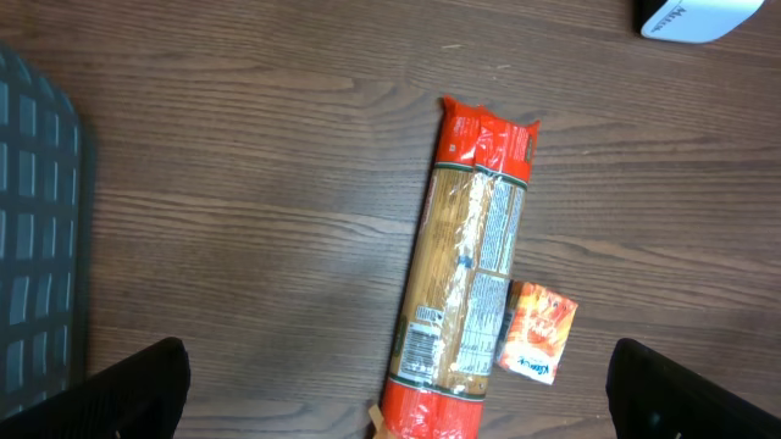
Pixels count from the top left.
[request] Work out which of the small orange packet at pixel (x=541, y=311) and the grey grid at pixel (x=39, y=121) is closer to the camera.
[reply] the grey grid
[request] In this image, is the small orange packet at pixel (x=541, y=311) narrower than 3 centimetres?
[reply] no
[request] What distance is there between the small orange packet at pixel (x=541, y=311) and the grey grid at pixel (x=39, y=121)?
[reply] 38.1 centimetres
